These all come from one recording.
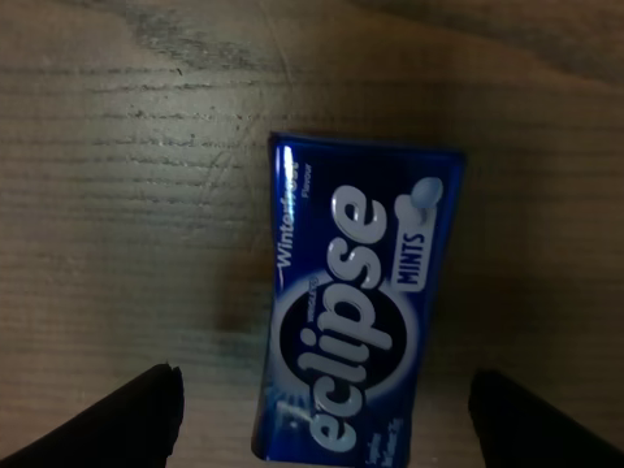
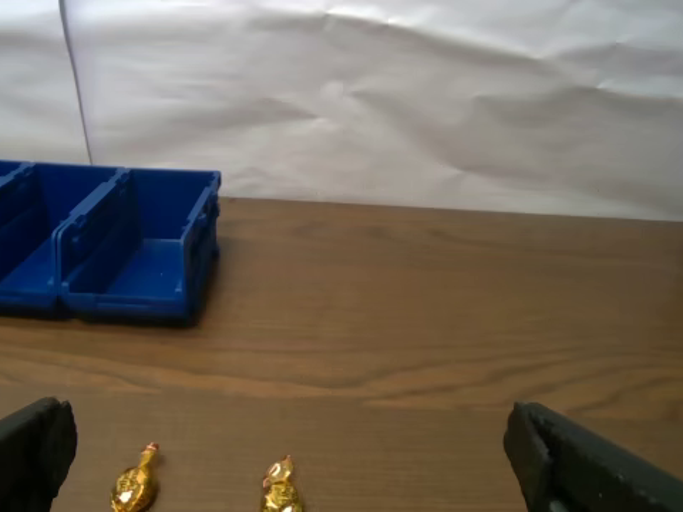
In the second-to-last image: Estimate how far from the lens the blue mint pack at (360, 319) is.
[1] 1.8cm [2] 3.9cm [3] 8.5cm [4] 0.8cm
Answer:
[3] 8.5cm
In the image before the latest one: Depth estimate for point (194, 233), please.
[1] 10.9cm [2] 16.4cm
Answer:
[1] 10.9cm
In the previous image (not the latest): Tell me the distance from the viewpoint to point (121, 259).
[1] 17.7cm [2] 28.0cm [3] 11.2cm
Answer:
[3] 11.2cm
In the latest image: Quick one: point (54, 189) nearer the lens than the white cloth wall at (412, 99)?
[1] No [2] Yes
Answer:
[2] Yes
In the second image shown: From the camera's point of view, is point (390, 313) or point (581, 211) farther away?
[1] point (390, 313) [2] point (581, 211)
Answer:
[2] point (581, 211)
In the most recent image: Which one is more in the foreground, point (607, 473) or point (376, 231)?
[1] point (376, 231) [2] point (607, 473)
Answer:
[2] point (607, 473)
